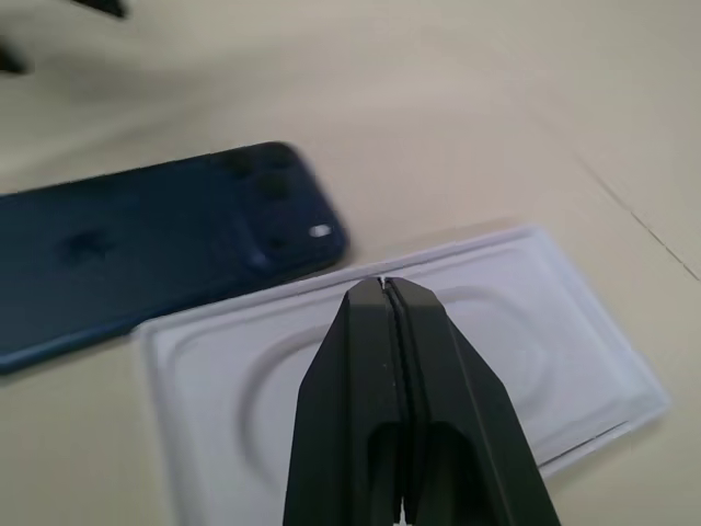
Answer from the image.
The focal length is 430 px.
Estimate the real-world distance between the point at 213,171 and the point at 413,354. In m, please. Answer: 0.161 m
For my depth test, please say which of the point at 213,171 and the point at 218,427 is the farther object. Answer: The point at 213,171
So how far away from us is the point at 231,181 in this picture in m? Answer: 0.199 m
